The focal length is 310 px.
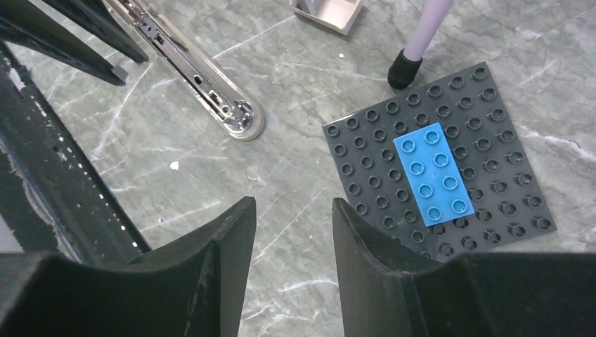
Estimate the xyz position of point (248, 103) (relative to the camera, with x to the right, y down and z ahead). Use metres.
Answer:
(-0.048, -0.055, 0.265)

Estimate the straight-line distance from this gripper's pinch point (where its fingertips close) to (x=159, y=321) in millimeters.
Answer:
95

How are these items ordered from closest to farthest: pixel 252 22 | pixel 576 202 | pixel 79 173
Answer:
pixel 576 202
pixel 252 22
pixel 79 173

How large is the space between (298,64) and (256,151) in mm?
83

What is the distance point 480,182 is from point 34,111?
0.442m

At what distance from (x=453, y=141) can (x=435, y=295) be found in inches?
8.14

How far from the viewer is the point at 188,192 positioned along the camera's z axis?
0.284m

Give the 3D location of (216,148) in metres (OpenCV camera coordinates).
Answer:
(-0.080, -0.017, 0.278)

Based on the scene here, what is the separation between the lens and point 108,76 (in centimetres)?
16.1

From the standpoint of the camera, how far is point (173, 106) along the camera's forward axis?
289mm

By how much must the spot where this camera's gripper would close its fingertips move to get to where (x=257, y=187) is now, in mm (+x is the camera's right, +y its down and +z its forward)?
(-34, -1, 118)

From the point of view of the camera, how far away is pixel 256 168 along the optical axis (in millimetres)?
268

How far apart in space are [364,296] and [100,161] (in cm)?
32.9

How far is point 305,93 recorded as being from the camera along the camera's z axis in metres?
0.259

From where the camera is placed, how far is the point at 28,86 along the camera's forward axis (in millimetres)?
335

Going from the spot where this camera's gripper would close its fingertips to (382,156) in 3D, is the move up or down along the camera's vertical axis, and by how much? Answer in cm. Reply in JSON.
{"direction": "up", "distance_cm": 2.6}

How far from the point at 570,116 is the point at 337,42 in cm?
17.8

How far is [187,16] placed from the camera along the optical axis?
0.946 feet

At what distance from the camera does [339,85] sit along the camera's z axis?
252mm

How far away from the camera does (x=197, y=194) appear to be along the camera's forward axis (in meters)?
0.281

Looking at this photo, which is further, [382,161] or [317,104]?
[317,104]

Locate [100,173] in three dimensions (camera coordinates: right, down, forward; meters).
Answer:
(-0.208, 0.006, 0.309)

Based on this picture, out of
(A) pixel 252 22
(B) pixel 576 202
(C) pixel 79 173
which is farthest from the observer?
(C) pixel 79 173

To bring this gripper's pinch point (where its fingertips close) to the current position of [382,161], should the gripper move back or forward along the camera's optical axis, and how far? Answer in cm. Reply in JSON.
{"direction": "forward", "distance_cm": 8.4}

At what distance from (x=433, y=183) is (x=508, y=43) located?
122mm

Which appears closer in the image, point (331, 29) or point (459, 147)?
point (459, 147)

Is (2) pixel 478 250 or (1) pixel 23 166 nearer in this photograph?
(2) pixel 478 250
